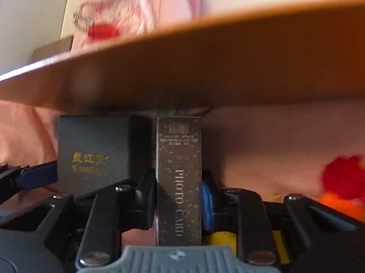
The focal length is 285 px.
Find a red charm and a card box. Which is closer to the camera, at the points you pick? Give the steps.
Red charm: at (103, 31), depth ≈ 17.5 cm
Card box: at (179, 180), depth ≈ 12.1 cm
Compare the depths: 12.1 < 17.5
Closer to the camera: card box
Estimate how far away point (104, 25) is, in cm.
17.8
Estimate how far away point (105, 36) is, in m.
0.174
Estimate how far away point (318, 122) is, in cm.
15.6
